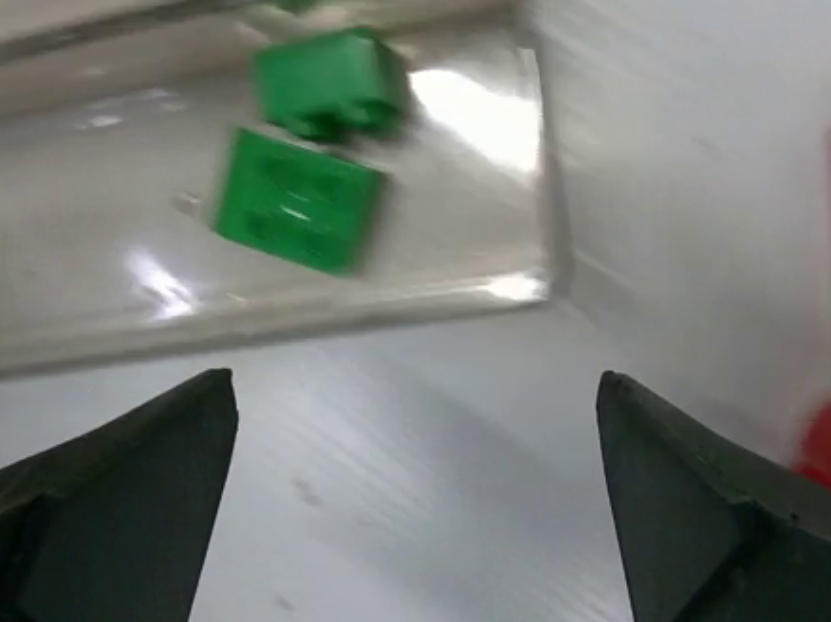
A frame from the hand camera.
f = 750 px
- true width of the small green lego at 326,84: 0.04 metres
